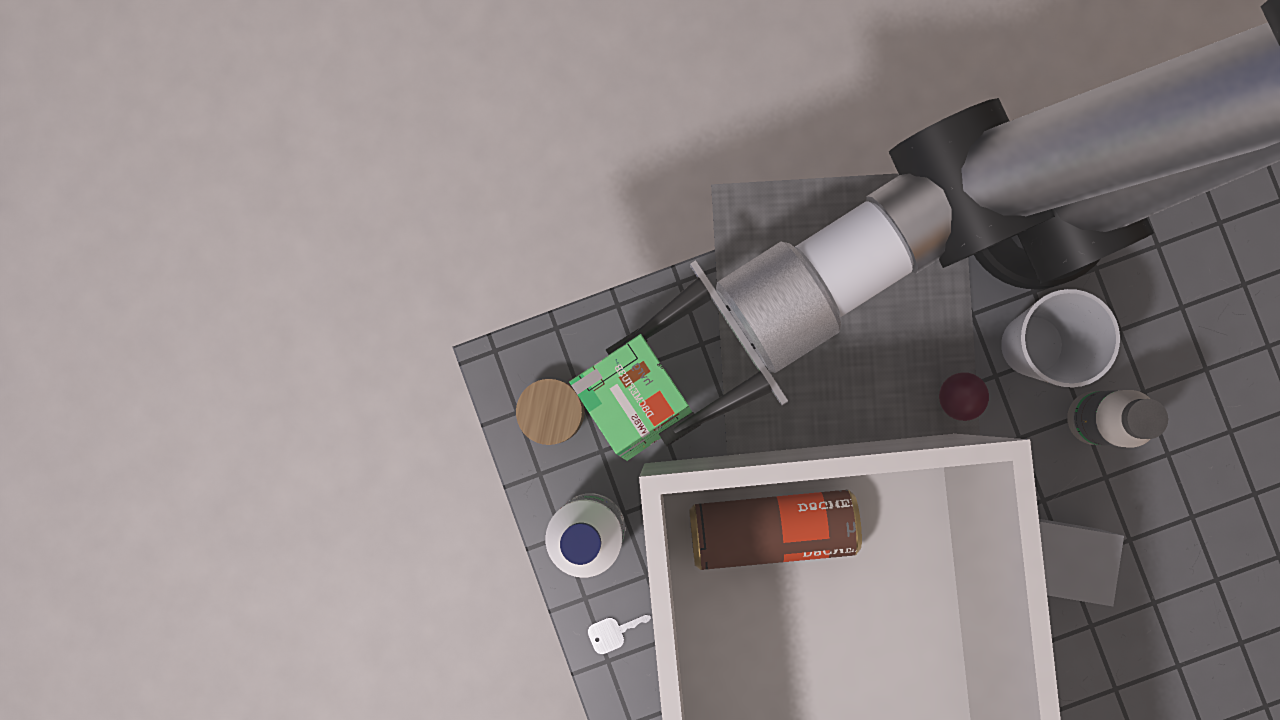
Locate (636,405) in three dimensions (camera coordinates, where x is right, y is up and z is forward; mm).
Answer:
(-3, -33, 922)

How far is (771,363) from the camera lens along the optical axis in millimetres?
936

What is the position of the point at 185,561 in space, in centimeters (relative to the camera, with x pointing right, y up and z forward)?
(-59.6, -26.4, 167.8)

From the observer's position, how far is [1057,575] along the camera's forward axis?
100.1cm

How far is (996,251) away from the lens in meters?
1.04

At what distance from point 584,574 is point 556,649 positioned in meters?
0.72

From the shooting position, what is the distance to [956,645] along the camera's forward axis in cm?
105.7

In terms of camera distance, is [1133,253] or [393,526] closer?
[1133,253]

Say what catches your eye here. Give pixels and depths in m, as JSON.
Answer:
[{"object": "cup", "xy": [1063, 339], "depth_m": 1.061}, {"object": "bottle", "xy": [585, 535], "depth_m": 0.942}]

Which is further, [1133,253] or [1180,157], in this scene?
[1133,253]

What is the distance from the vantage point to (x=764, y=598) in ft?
3.48

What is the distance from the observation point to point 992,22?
1685 mm

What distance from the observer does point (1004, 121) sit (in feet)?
3.06

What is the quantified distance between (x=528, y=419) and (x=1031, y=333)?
424 mm

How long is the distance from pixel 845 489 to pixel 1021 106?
82.6 centimetres

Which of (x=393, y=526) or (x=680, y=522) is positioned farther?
(x=393, y=526)

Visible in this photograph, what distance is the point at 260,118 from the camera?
5.575 feet

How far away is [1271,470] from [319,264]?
3.797 feet
